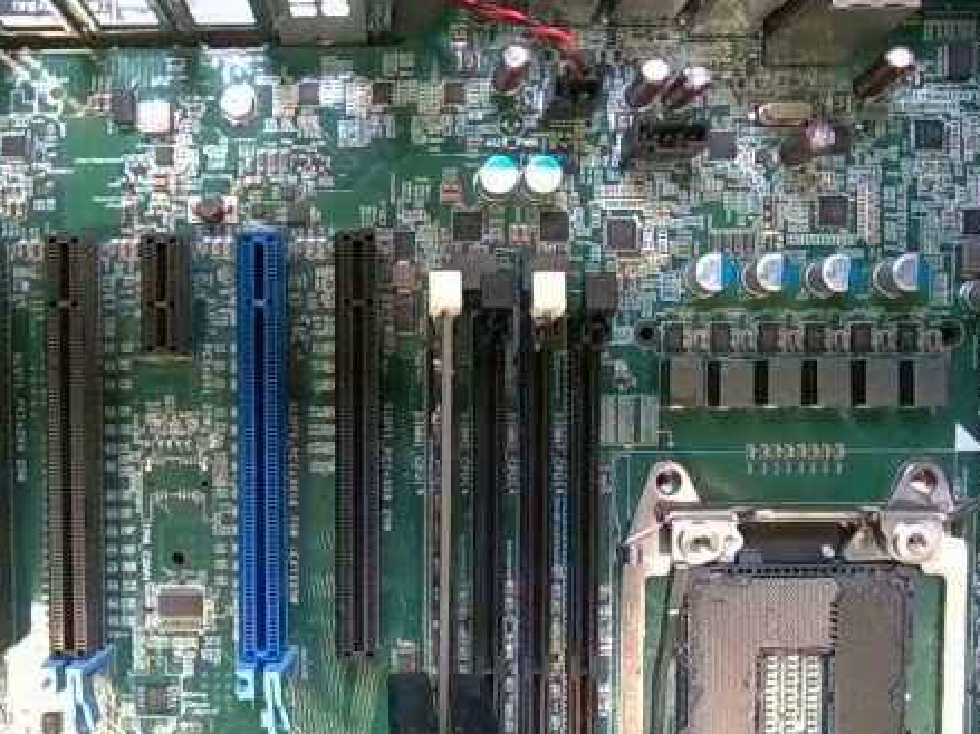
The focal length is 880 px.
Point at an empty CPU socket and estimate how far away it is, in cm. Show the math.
Location: (789, 670)
Edges: (627, 638), (964, 641)
Span in the image = √((964 − 627)² + (641 − 638)²) = 337 px
Physical span ≈ 7.5 cm
Depth = focal length × physical span / span in the image = 880 × 7.5 / 337 = 19.6 cm
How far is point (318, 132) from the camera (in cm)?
19.0
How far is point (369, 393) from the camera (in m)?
0.186
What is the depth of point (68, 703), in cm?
17.9
